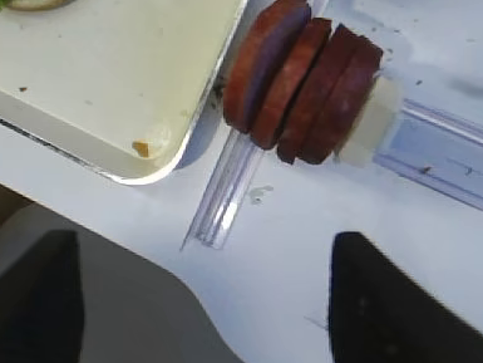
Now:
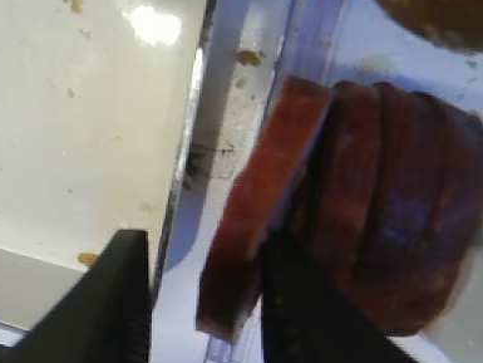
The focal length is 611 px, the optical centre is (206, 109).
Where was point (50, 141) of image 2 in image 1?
[139, 61]
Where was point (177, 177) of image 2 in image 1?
[214, 69]
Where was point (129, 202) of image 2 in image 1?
[175, 108]
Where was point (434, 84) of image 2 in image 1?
hidden
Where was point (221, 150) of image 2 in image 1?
hidden
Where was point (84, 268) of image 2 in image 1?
[135, 153]
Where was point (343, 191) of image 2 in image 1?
[302, 43]
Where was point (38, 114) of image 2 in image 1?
[137, 43]
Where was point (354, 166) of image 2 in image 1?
[310, 35]
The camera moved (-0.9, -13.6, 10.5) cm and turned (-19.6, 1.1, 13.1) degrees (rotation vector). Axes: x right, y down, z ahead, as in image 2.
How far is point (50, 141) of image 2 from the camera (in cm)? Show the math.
Same point in image 1: (139, 61)
Lens distortion: small
With the camera's turn undone = (139, 61) rotated by (19.6, -1.1, -13.1) degrees = (85, -142)
Shift in y = -142 - 141 = -283 px
Pixels from centre = -142 - 109 = -251 px
Depth = (focal length × move down - pixels from centre × move ahead) / shift = (611 × (-13.6) - (-251) × 10.5) / (-283) = (-8309.6 - (-2635.5)) / (-283) = -5674.1 / (-283) = 20.0 cm
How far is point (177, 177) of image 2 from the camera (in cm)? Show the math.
Same point in image 1: (214, 69)
Lens distortion: small
With the camera's turn undone = (214, 69) rotated by (19.6, -1.1, -13.1) degrees = (167, -152)
Shift in y = -152 - 177 = -329 px
Pixels from centre = -152 - 109 = -261 px
Depth = (focal length × move down - pixels from centre × move ahead) / shift = (611 × (-13.6) - (-261) × 10.5) / (-329) = (-8309.6 - (-2740.5)) / (-329) = -5569.1 / (-329) = 16.9 cm
